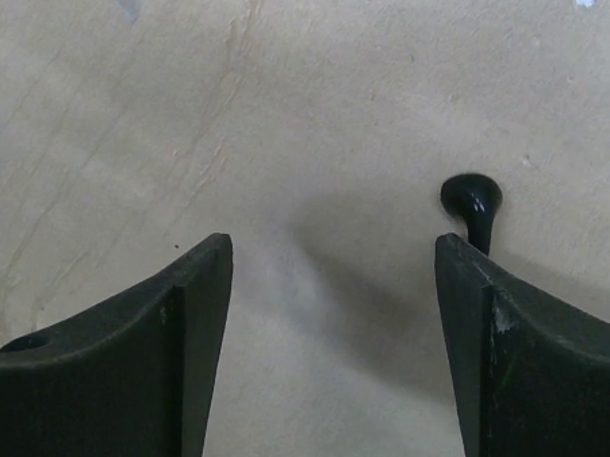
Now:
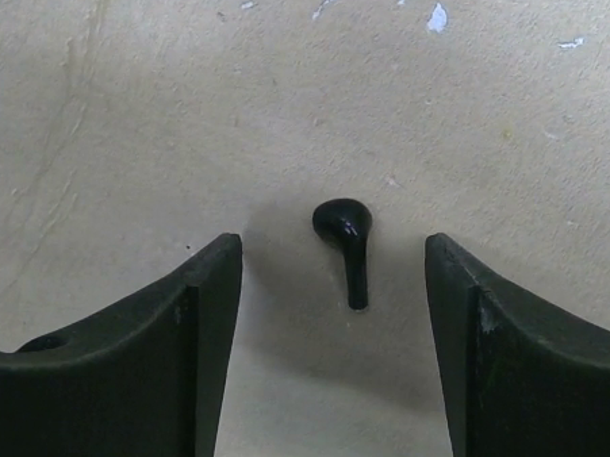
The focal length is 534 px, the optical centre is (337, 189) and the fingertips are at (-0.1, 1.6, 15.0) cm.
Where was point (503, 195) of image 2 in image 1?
out of view
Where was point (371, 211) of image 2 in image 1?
[502, 190]
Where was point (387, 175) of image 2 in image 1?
[521, 154]
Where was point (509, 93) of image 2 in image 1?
out of view
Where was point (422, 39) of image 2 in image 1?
[568, 15]
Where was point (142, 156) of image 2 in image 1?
[284, 125]
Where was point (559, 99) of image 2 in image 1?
out of view
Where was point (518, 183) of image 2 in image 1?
out of view
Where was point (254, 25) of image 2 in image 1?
[398, 3]
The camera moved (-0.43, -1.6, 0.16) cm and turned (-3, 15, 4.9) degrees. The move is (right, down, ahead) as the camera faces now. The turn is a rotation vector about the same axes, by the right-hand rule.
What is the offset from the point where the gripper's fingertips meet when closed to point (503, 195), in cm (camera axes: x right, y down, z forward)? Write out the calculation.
Match in image 1: out of view, so can't triangulate
Depth ≈ 14.9 cm
Right of the camera = (x - centre x) * depth / focal length = (503 - 337) * 14.9 / 534 = 4.6 cm
Down from the camera = (y - centre y) * depth / focal length = (195 - 189) * 14.9 / 534 = 0.2 cm
Offset = (right, down, depth) - fingertips = (4.6, 0.2, 14.9) - (-0.1, 1.6, 15.0) = (4.7, -1.4, -0.1) cm
Between the fingers? maybe
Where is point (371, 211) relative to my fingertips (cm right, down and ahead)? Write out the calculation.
Match in image 1: (502, 190)
Lens distortion: small
Without the rotation = (502, 190) rotated by (3, -15, -4.9) degrees = (356, 155)
Disparity in y = 155 - 211 = -56 px
Pixels from centre = 155 - 189 = -34 px
Depth = (focal length * move down - pixels from centre * move ahead) / disparity = (534 * (-1.6) - (-34) * 0.16) / (-56) = (-854.4 - (-5.44)) / (-56) = -848.96 / (-56) = 15.2 cm
Right of the camera = (x - centre x) * depth / focal length = (371 - 337) * 15.2 / 534 = 1.0 cm
Down from the camera = (y - centre y) * depth / focal length = (211 - 189) * 15.2 / 534 = 0.6 cm
Offset = (right, down, depth) - fingertips = (1.0, 0.6, 15.2) - (-0.1, 1.6, 15.0) = (1.1, -1.0, 0.2) cm
Between the fingers? maybe
